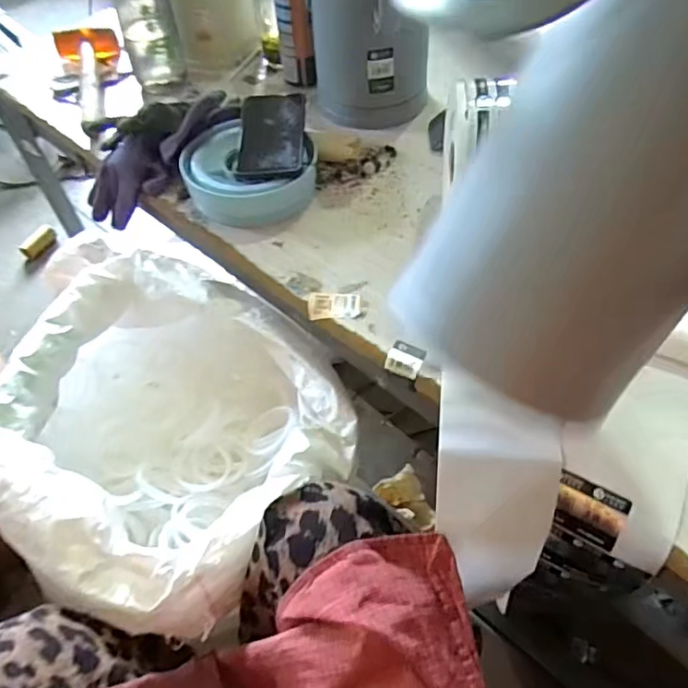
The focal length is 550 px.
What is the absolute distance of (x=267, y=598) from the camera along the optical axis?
473 millimetres

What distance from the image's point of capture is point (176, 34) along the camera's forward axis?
0.82 metres

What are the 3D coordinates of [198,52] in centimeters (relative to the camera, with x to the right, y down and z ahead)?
(-21.9, -44.0, 83.5)

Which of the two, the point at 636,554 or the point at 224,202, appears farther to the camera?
the point at 224,202

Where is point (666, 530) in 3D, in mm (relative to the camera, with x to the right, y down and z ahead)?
(243, 141, 419)

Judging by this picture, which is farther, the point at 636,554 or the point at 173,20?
the point at 173,20

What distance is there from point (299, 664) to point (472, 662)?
0.13 m

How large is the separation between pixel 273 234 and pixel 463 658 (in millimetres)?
458

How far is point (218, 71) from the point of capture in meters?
0.86

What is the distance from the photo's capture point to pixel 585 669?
76.3 cm

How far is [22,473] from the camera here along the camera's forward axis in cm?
48.3

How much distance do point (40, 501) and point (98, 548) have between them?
64 millimetres

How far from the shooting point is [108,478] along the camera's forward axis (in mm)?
594

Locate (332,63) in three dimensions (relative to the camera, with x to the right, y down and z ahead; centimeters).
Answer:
(-1.5, -36.5, 72.0)

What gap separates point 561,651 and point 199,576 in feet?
1.84

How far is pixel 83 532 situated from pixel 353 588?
0.763 ft

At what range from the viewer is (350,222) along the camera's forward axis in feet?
2.12

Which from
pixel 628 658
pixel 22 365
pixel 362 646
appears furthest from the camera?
pixel 628 658

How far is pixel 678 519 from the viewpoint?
0.42 meters

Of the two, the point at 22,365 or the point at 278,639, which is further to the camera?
the point at 22,365

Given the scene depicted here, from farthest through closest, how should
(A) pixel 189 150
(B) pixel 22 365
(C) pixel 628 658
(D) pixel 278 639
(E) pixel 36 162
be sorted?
(E) pixel 36 162
(C) pixel 628 658
(A) pixel 189 150
(B) pixel 22 365
(D) pixel 278 639

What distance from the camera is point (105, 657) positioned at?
43.6cm

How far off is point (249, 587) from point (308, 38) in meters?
0.68
